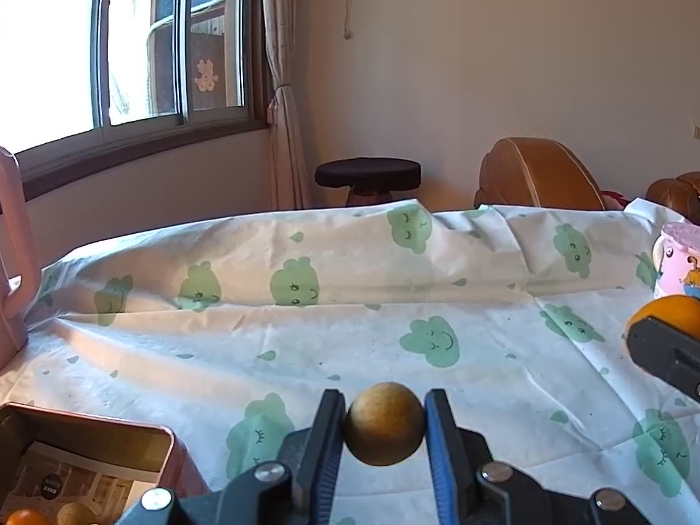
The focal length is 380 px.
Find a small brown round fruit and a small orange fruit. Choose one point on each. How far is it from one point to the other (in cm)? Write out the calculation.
Small brown round fruit: pixel (385, 419), depth ≈ 10.5 cm
Small orange fruit: pixel (687, 313), depth ≈ 10.5 cm
Difference across the image ≈ 11.5 cm
Depth difference = 10.5 − 10.5 = 0.0 cm
Distance = √(difference across the image² + depth difference²) = √(11.5² + 0.0²) = 11.5 cm
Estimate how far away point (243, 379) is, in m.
0.237
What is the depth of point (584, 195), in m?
1.108
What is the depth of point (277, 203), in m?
2.267
